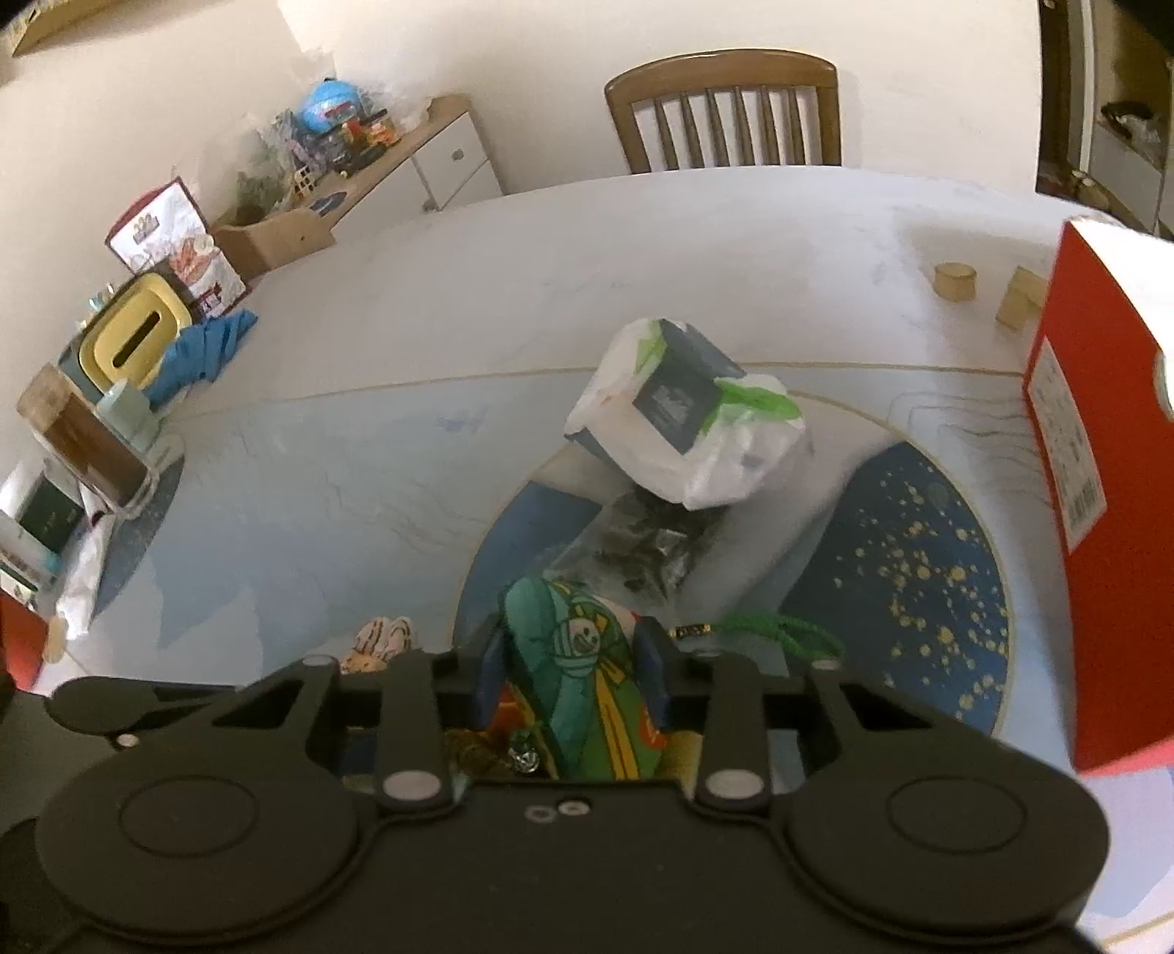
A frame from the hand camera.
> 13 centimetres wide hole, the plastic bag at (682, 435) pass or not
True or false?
true
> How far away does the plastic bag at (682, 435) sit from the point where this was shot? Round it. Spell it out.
twenty-two centimetres
